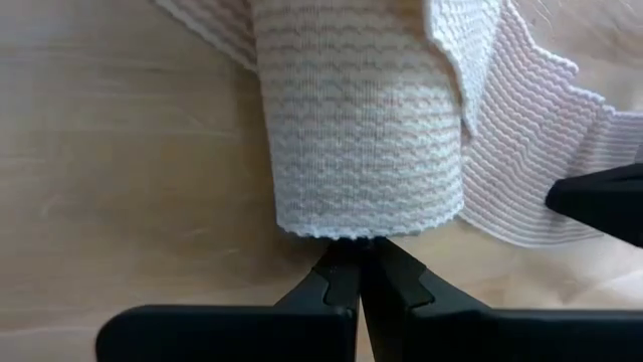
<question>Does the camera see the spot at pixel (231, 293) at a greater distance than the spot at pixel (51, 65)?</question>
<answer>Yep.</answer>
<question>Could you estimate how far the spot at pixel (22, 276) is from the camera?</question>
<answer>6.6 cm.</answer>
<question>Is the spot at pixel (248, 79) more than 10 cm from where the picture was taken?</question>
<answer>Nope.</answer>
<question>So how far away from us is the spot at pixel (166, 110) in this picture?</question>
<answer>7.1 cm.</answer>
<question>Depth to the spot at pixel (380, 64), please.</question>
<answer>7.5 cm.</answer>
